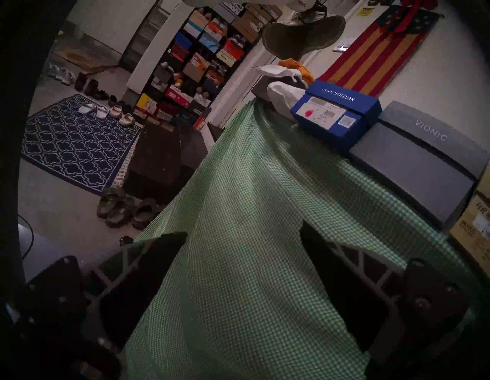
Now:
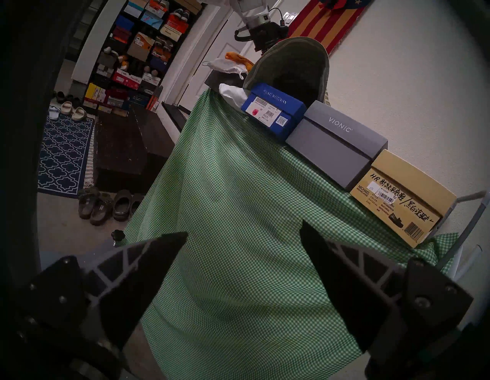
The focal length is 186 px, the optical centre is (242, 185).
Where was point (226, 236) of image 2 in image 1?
[243, 274]
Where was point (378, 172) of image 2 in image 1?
[485, 201]
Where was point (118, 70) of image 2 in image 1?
[171, 86]
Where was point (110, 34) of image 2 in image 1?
[168, 50]
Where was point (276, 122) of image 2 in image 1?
[338, 123]
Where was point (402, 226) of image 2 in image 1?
out of view
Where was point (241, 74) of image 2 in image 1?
[294, 76]
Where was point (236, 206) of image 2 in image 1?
[264, 234]
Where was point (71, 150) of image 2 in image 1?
[109, 150]
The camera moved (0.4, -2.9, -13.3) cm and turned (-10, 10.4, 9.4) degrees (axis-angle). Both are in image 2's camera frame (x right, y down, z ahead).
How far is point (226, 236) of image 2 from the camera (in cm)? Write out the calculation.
Same point in image 1: (243, 274)
Lens distortion: small
Corrected for the turn = (243, 274) rotated by (10, -10.4, -9.4) degrees = (221, 239)
Parallax in x = 221 − 226 = -5 px, too small to triangulate
Estimated depth ≈ 50.3 cm
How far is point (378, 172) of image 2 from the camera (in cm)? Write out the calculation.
Same point in image 1: (485, 201)
Lens distortion: too large to triangulate
Estimated depth ≈ 30.4 cm
